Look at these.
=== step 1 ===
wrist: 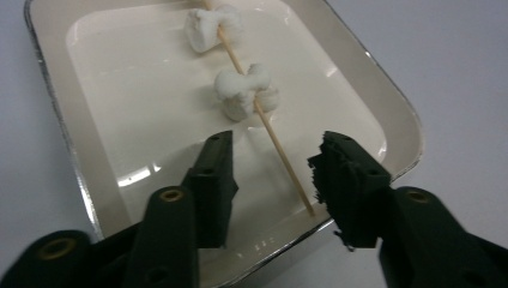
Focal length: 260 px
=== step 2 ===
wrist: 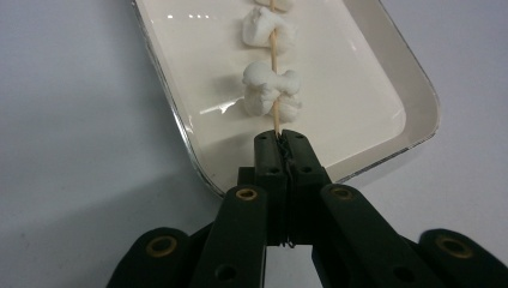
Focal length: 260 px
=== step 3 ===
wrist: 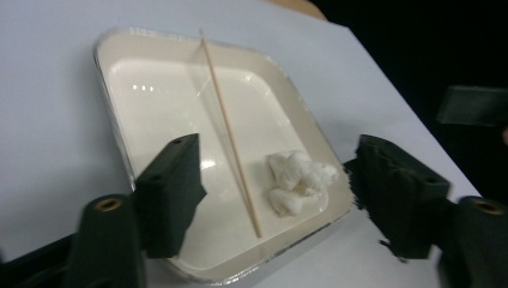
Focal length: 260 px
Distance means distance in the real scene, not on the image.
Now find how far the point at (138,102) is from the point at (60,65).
About 4.4 cm.
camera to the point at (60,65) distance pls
About 14.1 cm.
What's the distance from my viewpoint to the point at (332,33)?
About 43.6 cm.
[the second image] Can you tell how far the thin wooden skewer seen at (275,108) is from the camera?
About 10.3 cm.
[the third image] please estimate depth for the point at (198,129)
About 16.8 cm.
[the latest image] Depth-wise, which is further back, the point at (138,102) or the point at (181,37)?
The point at (181,37).
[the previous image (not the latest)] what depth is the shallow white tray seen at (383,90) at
About 16.7 cm.
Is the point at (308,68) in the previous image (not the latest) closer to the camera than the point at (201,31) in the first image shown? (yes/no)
No.
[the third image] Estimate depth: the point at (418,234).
About 6.9 cm.
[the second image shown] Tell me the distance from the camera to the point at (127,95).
About 11.4 cm.
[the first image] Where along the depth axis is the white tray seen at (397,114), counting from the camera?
About 13.9 cm.
